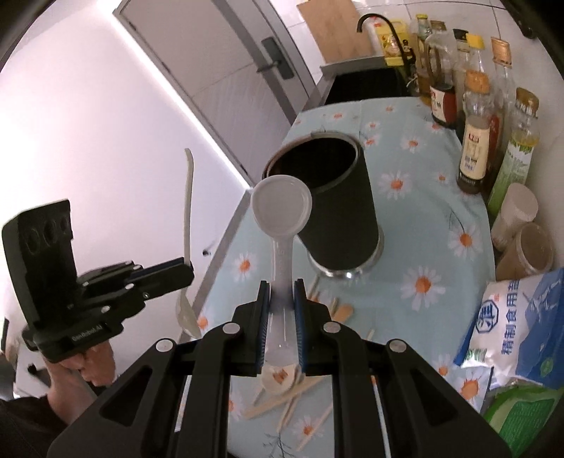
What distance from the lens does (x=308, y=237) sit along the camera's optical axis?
238 millimetres

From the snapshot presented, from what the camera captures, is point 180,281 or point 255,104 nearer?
point 180,281

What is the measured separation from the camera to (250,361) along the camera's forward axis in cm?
6.5

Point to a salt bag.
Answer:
(522, 331)

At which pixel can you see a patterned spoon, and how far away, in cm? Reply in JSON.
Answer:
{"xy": [279, 377], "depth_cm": 24.4}

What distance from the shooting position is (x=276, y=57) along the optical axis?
0.87 meters

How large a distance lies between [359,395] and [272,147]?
161.1 cm

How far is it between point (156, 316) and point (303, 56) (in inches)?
71.82

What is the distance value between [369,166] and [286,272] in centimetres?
35.0

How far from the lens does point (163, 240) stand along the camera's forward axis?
133.9 cm

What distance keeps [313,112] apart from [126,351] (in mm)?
1678

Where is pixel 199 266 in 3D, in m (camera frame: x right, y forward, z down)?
(-0.636, 1.620, 0.256)

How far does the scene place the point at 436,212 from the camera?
0.882 ft

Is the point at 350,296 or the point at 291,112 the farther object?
the point at 291,112

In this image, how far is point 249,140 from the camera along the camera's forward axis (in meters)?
1.50

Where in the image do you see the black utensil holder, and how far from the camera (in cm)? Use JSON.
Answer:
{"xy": [338, 211], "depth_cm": 19.2}

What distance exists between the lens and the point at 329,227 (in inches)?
8.22

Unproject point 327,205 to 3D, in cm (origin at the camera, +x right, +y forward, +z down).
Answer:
(4.1, 18.5, -2.5)

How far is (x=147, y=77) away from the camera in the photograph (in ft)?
3.30

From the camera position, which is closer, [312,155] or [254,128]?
[312,155]

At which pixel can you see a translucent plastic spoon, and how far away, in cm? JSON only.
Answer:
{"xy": [282, 207], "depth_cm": 12.3}
